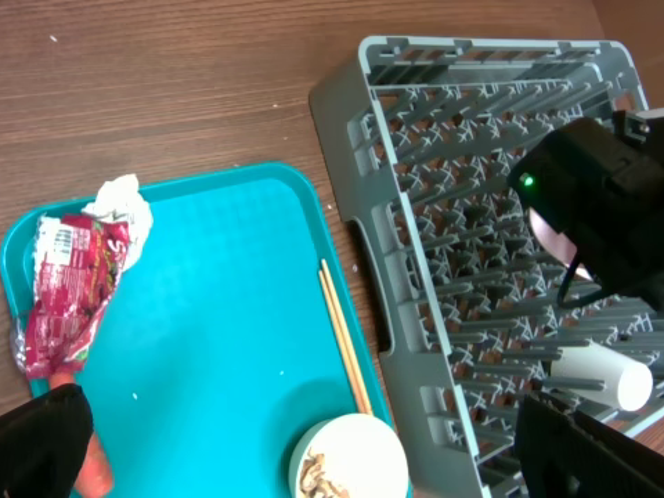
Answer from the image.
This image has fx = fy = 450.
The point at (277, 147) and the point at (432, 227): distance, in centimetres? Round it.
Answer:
21 centimeters
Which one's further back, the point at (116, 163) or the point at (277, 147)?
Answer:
The point at (277, 147)
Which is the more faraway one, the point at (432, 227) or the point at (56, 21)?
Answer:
The point at (432, 227)
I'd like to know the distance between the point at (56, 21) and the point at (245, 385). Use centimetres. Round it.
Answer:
40 centimeters
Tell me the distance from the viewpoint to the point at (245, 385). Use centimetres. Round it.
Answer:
43 centimeters
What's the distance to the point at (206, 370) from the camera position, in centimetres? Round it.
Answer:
42 centimeters
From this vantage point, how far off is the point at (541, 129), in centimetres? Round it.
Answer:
67 centimeters
